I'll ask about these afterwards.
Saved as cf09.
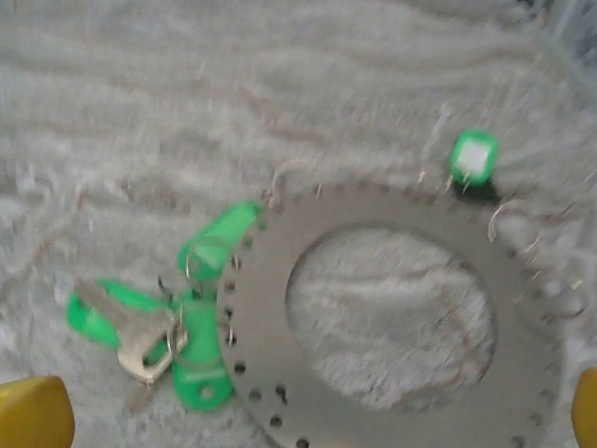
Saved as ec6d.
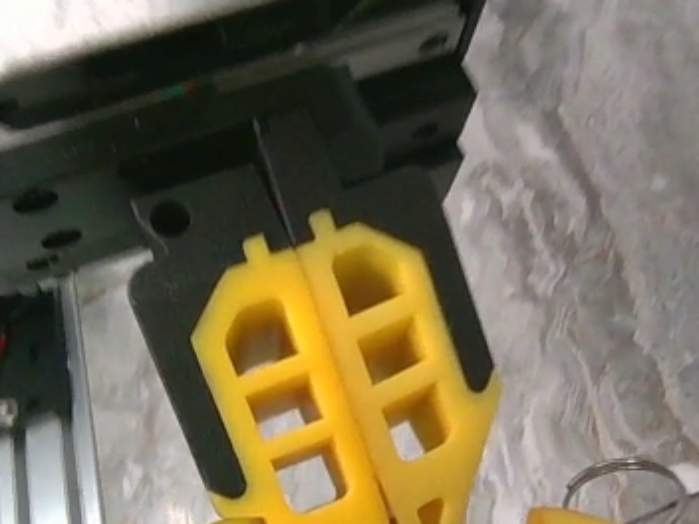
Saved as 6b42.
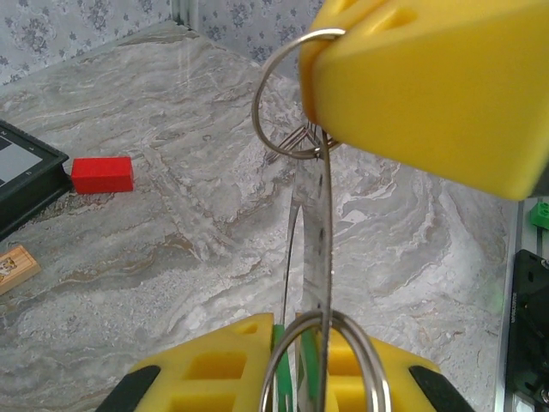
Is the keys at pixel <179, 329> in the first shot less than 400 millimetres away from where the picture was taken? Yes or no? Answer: Yes.
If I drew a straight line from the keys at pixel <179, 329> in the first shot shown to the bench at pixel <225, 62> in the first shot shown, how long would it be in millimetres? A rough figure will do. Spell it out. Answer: One hundred ninety-three millimetres.
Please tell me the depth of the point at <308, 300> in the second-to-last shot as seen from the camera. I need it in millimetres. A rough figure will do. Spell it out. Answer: One hundred twenty-one millimetres.
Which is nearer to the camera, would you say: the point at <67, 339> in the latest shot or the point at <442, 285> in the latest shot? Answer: The point at <67, 339> in the latest shot.
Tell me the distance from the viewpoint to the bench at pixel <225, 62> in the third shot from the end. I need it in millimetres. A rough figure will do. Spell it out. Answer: Three hundred twenty-five millimetres.
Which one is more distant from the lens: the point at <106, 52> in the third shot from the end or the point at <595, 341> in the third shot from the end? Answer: The point at <106, 52> in the third shot from the end.
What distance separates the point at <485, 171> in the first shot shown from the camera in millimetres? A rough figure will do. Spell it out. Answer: Two hundred sixty-one millimetres.
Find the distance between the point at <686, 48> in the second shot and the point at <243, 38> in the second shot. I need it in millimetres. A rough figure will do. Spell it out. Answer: Four hundred ninety-seven millimetres.
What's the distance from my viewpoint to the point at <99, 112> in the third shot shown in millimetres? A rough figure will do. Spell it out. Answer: Four hundred seventy-three millimetres.
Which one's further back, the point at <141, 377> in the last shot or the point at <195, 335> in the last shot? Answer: The point at <195, 335> in the last shot.
